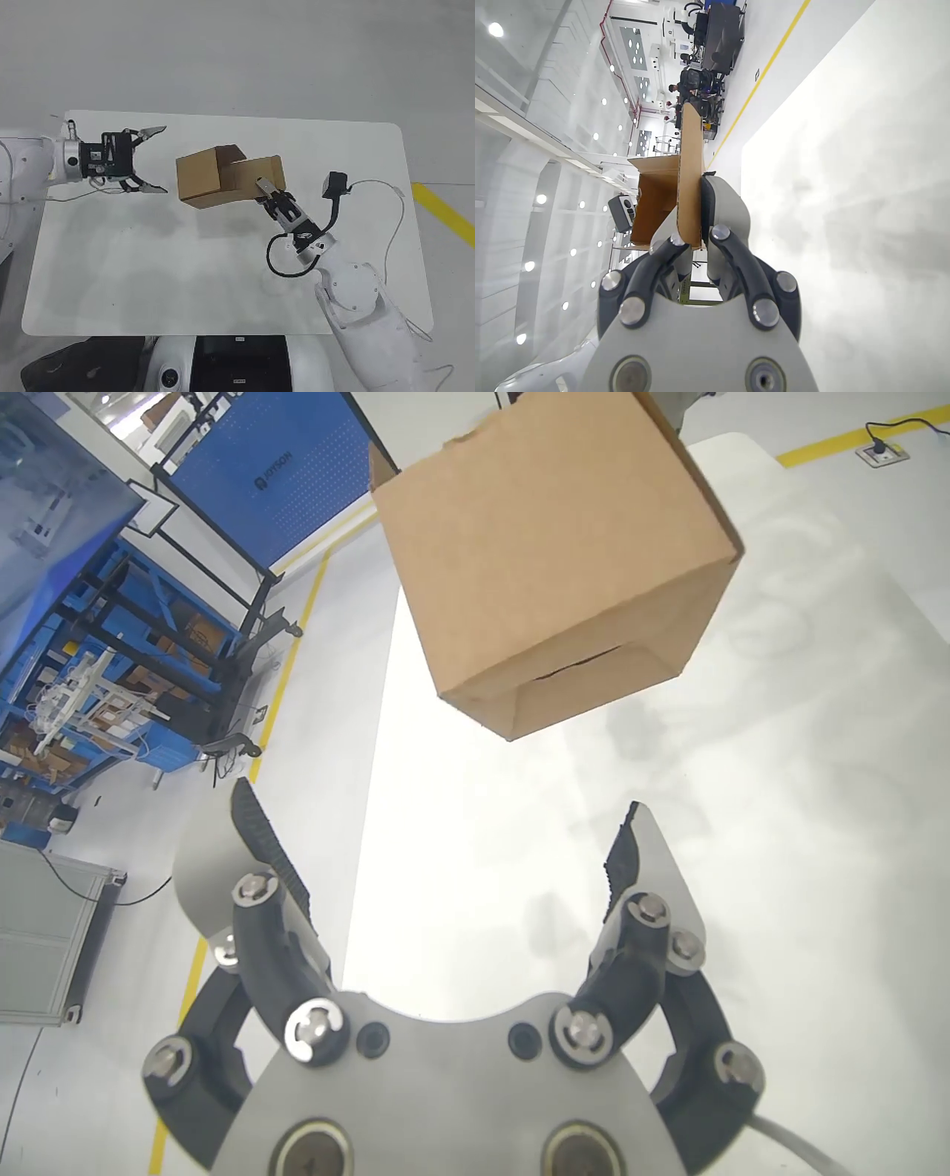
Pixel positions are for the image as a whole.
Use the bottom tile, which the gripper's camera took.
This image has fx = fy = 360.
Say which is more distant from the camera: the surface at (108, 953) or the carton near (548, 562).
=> the surface at (108, 953)
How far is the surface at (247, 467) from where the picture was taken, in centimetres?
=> approximately 250.6 cm
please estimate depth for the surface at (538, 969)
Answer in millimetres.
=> approximately 297 mm
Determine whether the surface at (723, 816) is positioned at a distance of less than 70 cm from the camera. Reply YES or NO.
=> YES
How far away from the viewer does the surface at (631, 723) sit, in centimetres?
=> approximately 35.4 cm
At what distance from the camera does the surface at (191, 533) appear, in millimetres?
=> approximately 2763 mm
